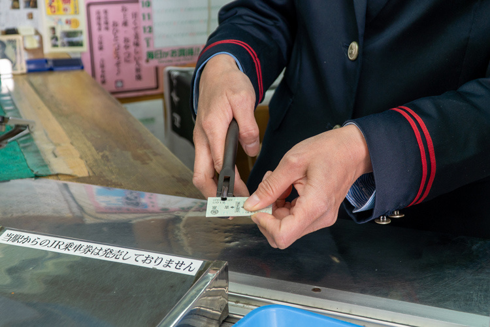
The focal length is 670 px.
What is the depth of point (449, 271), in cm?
59.7
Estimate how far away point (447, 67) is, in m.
0.680
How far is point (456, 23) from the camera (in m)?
0.662
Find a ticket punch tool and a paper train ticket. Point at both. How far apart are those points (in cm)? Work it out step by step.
Ticket punch tool: at (228, 182), depth: about 60.1 cm
Paper train ticket: at (230, 207), depth: about 58.5 cm
Offset in the image plane: about 2.1 cm
Depth offset = 60.1 - 58.5 = 1.6 cm
Total distance = sqrt(offset in the image plane^2 + depth offset^2) = sqrt(2.1^2 + 1.6^2) = 2.6 cm
